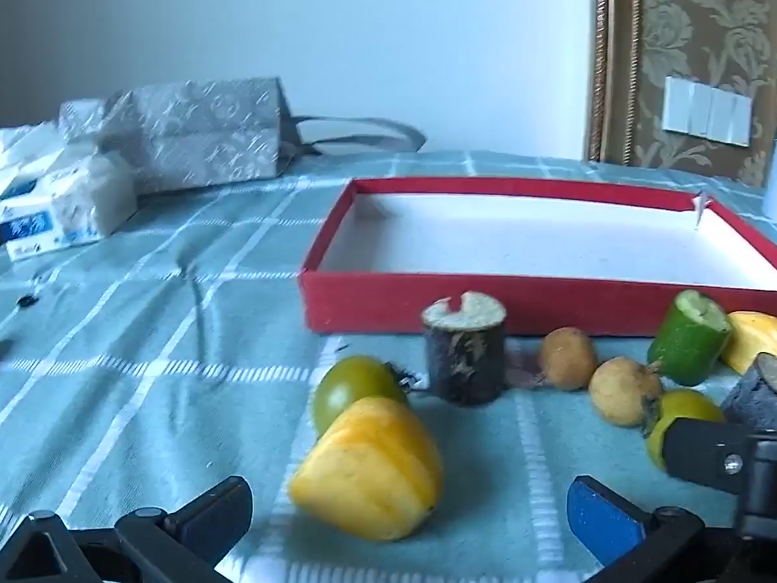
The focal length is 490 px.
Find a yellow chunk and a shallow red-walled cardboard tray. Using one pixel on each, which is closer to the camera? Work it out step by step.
Yellow chunk: at (370, 478), depth ≈ 14.1 cm
Shallow red-walled cardboard tray: at (596, 257), depth ≈ 32.3 cm
Comparison: 14.1 < 32.3
Closer: yellow chunk
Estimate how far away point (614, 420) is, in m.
0.187
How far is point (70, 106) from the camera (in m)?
0.424
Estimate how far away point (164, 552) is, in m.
0.075
